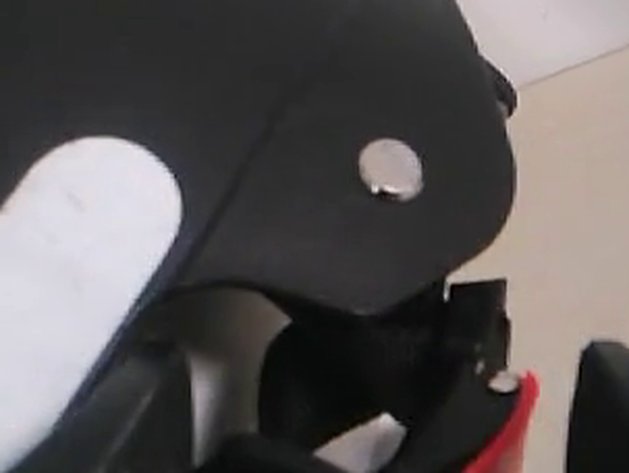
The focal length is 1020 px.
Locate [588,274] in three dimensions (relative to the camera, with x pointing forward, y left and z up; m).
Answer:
(0.592, -0.160, -0.023)

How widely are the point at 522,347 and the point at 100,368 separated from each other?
19.75 inches

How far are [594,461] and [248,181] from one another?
0.179 ft

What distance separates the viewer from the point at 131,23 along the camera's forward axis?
0.453 feet

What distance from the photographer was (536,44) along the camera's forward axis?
0.694 m

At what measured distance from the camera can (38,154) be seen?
4.99 inches

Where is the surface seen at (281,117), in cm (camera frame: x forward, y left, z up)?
(13.8, 0.5, 1.6)

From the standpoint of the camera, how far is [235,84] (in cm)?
13.8

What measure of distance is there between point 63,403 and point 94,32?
4.9cm

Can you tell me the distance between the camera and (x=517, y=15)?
2.215 feet

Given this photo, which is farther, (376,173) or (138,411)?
(376,173)

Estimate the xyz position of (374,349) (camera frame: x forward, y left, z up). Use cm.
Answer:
(14.9, -0.9, -1.6)

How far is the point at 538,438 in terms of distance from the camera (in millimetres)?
544

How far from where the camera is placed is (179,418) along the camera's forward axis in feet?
0.368

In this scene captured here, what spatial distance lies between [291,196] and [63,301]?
31mm

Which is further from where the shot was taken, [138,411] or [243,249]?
[243,249]

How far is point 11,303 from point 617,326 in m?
0.476

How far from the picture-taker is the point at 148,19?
0.457 feet

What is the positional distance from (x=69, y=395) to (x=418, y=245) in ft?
0.154

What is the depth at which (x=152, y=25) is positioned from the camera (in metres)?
0.139
